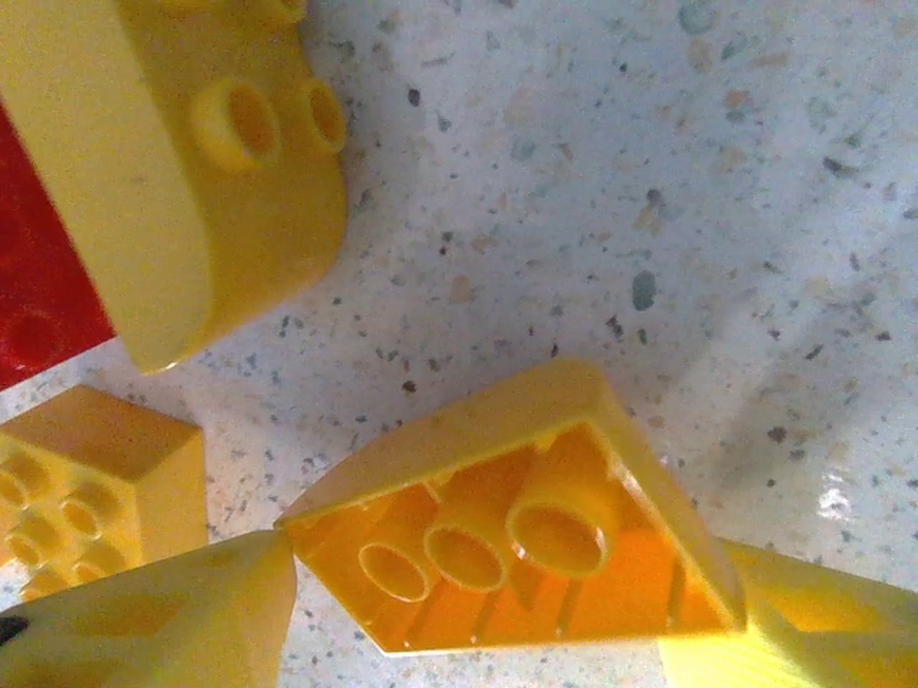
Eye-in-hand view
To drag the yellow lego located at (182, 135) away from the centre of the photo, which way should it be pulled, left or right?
left
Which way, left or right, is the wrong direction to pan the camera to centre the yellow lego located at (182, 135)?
right
